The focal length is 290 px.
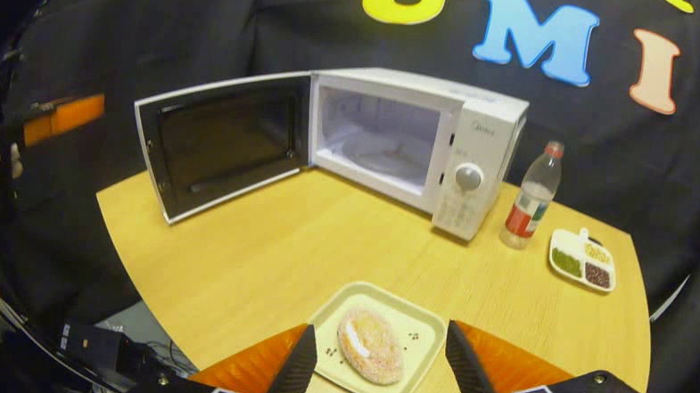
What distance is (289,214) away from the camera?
0.510 m

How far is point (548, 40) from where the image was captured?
1.815 feet

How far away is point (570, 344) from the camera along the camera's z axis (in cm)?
26.3

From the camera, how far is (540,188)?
39.1 centimetres

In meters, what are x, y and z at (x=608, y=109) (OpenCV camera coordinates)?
(0.716, -0.301, 0.524)

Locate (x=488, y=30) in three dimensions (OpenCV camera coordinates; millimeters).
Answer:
(389, -570, 642)

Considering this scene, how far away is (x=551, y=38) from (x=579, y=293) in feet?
2.501

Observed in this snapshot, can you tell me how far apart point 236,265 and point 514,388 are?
1.302 feet

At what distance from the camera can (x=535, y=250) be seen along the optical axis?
45.6 centimetres

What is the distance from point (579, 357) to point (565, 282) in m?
0.172

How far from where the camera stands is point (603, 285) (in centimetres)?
34.5

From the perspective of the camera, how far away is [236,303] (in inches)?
13.00

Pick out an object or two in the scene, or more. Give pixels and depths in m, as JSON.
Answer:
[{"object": "doughnut", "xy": [370, 345], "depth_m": 0.261}, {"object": "tray", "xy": [422, 329], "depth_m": 0.313}, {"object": "microwave", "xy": [422, 142], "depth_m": 0.653}]

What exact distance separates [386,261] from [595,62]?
0.837m

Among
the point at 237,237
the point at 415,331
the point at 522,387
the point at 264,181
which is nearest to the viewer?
the point at 522,387

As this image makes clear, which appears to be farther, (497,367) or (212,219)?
(212,219)

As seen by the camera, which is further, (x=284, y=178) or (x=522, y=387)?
(x=284, y=178)

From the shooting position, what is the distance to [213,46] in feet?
3.052
